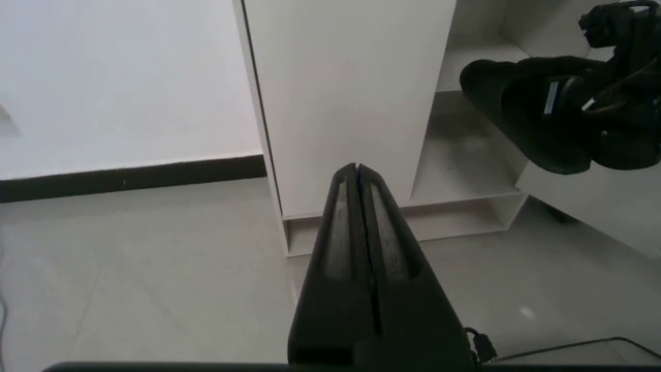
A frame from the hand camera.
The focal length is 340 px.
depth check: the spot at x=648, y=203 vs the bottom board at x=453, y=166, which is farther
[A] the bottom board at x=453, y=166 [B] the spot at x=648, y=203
[A] the bottom board at x=453, y=166
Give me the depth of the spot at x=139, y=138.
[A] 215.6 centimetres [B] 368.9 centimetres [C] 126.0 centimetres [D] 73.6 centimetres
[D] 73.6 centimetres
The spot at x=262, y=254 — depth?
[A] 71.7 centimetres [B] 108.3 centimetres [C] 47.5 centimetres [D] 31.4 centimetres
[A] 71.7 centimetres
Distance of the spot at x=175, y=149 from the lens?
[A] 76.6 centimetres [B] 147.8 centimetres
[A] 76.6 centimetres
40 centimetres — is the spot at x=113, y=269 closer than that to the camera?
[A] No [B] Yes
[A] No
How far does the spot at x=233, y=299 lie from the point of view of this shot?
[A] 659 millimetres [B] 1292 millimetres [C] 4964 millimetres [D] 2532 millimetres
[A] 659 millimetres
